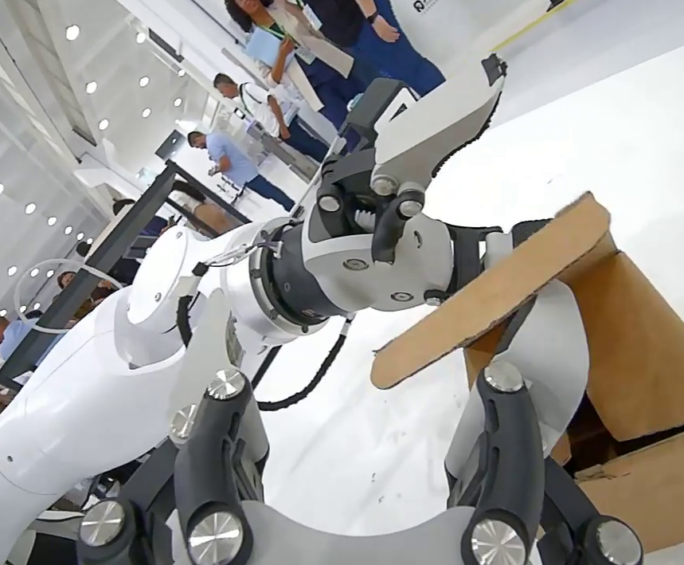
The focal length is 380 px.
Seen from the camera, the surface at [382, 508] lies at a depth of 28.1 centimetres.
The distance from the camera to the surface at [564, 32] is 211.3 centimetres.
The distance separating the surface at [444, 532] and the surface at [564, 32] is roughly 285.3 centimetres.
